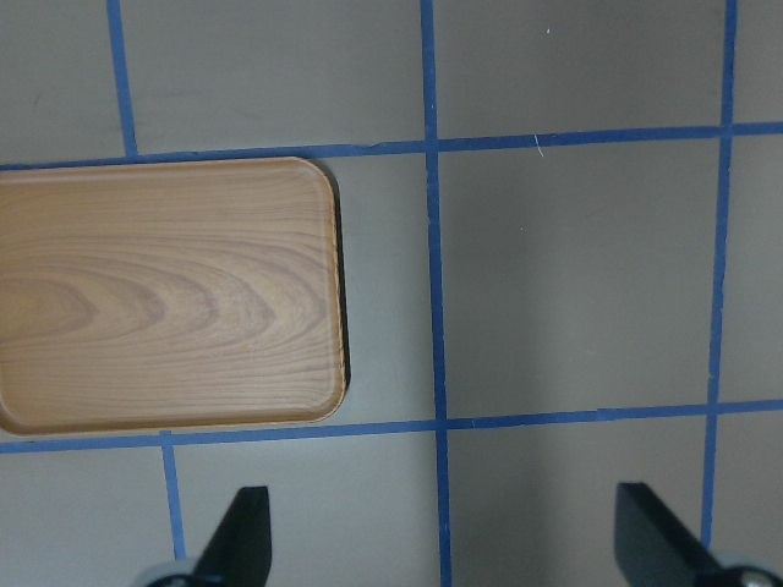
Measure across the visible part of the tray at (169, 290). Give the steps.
Physical span: about 22.5 cm
Opposite edges: (162, 164), (174, 426)
Apparent span = sqrt((174 - 162)^2 + (426 - 164)^2) = 262 px
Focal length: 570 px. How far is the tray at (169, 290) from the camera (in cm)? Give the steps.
Distance from the camera = focal length * physical span / apparent span = 570 * 22.5 / 262 = 49.0 cm
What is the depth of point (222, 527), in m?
0.125
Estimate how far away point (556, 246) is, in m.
0.481
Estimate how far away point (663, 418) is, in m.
0.509
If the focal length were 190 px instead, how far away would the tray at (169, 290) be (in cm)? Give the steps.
Distance from the camera = focal length * physical span / apparent span = 190 * 22.5 / 262 = 16.3 cm
